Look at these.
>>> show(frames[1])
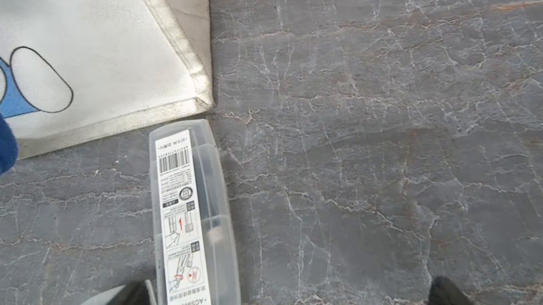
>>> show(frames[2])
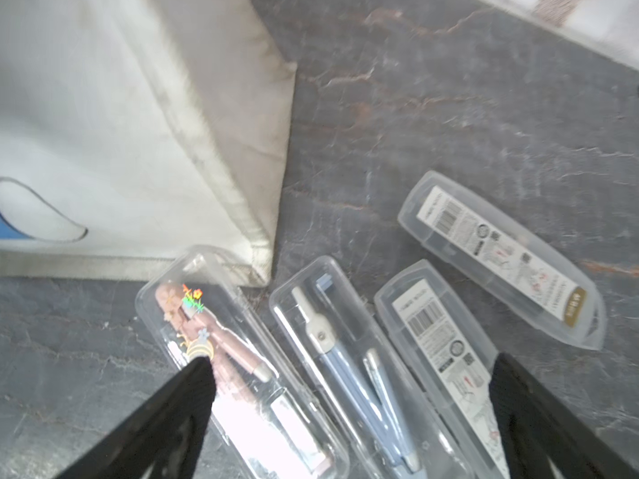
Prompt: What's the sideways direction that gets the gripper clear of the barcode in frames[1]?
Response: right

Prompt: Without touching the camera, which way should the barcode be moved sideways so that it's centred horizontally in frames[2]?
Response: left

